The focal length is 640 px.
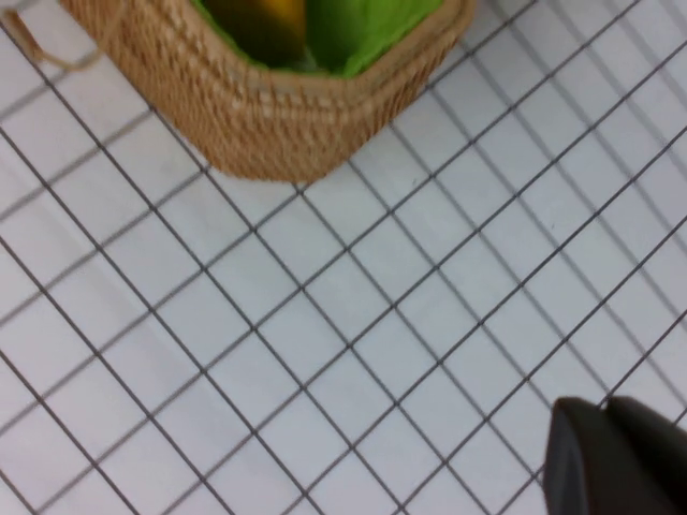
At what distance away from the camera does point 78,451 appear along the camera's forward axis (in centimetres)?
34.5

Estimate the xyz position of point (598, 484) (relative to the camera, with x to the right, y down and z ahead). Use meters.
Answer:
(0.035, 0.029, 0.086)

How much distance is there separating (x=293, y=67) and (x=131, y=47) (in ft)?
0.32

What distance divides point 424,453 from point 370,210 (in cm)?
15.1

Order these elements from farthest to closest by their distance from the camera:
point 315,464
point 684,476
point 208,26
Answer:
point 315,464 → point 208,26 → point 684,476

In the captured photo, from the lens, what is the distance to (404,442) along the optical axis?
1.273ft

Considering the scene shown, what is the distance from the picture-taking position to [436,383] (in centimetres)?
39.5

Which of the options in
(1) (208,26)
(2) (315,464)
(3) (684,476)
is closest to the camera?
(3) (684,476)

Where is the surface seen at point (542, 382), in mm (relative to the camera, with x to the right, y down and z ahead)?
(131, 74, 408)

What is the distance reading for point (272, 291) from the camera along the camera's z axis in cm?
38.2

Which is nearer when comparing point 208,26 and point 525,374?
point 208,26

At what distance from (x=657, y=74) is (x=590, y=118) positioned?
0.06 m

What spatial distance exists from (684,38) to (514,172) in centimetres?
17.0

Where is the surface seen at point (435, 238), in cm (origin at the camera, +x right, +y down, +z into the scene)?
(6.4, -1.7, 41.1)

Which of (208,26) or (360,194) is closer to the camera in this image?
(208,26)

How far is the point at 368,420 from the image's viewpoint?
38.7 cm

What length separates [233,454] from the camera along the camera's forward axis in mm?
372

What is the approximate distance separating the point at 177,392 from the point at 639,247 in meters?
0.31

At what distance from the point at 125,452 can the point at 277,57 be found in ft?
0.80

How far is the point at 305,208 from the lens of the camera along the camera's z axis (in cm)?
39.3

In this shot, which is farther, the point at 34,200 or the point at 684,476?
the point at 34,200

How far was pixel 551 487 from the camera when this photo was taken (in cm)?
11.5

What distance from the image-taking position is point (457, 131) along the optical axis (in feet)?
1.40
